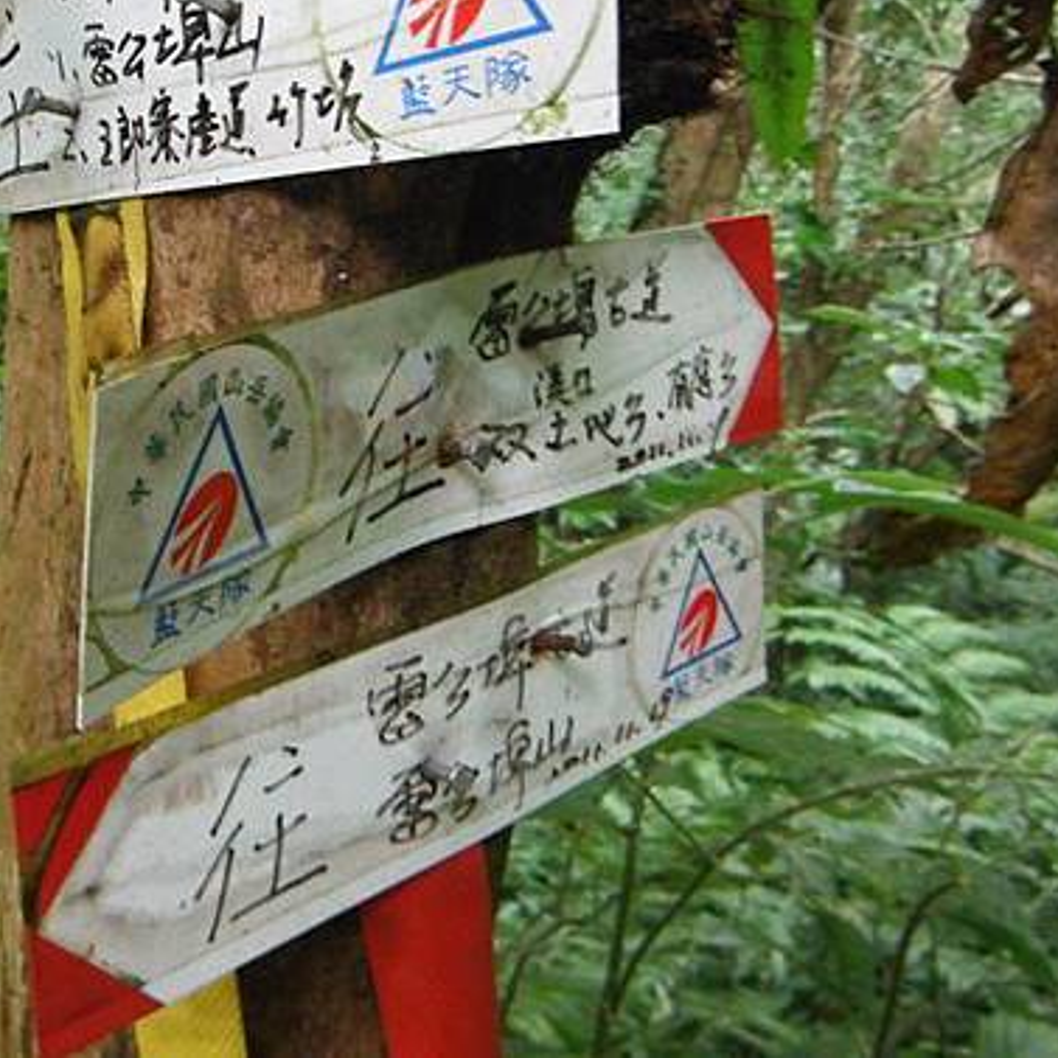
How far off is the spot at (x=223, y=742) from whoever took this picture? Roughly 0.62 m.
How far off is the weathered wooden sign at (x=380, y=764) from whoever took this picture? Roughly 0.65 m.
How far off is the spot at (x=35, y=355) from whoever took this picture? Roughly 0.69 m.
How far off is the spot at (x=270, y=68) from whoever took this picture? Roughly 0.61 m.
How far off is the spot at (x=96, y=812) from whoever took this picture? Roughly 0.60 m.
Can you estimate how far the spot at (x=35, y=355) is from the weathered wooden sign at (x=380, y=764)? Roughly 0.19 m.
